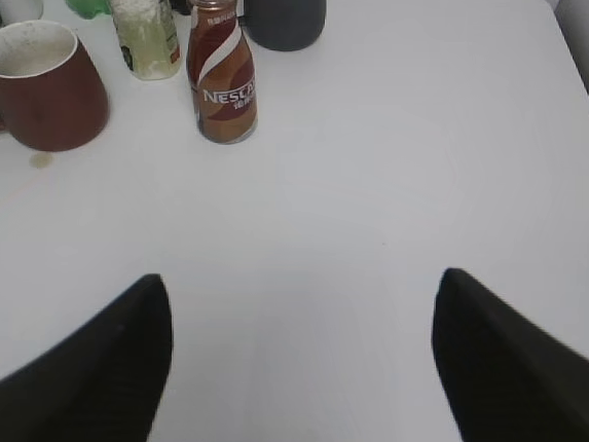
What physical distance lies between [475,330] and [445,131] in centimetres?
40.4

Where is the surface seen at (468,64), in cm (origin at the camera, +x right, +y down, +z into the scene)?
(18.5, -16.7, 53.0)

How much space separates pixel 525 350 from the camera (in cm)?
8.2

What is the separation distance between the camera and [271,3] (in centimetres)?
49.4

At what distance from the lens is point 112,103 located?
1.602 feet

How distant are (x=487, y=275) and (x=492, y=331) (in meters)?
0.31

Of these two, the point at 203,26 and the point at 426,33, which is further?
the point at 426,33

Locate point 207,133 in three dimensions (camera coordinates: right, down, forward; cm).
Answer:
(-7.8, -7.8, 45.0)

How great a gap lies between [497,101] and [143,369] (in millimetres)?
482

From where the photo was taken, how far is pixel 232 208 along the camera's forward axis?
1.365ft

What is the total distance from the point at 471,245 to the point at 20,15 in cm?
51.1

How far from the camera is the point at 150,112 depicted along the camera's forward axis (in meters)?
0.48

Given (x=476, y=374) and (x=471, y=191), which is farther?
(x=471, y=191)

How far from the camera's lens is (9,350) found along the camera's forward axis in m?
0.35

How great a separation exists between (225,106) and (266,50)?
14.9 centimetres

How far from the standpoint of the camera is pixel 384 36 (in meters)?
0.56

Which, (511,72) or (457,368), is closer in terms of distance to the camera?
(457,368)

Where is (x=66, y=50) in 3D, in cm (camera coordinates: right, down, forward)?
(-19.7, -14.7, 44.2)

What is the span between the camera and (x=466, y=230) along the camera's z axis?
40.7 cm

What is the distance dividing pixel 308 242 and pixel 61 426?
12.98 inches

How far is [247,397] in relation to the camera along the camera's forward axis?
0.33 m

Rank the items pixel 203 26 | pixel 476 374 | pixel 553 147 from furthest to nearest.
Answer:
pixel 553 147
pixel 203 26
pixel 476 374

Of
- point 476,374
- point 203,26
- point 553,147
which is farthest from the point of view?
point 553,147
